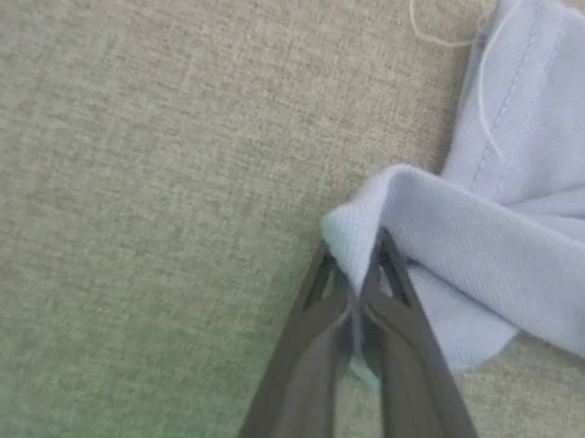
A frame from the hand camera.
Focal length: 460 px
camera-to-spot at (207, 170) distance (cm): 10.7
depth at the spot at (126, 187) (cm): 10.3
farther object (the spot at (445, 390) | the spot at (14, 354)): spot at (14, 354)
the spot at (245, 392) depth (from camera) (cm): 10.4
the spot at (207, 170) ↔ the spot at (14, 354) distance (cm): 5.4
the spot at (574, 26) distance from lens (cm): 11.2
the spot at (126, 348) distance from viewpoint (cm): 10.0
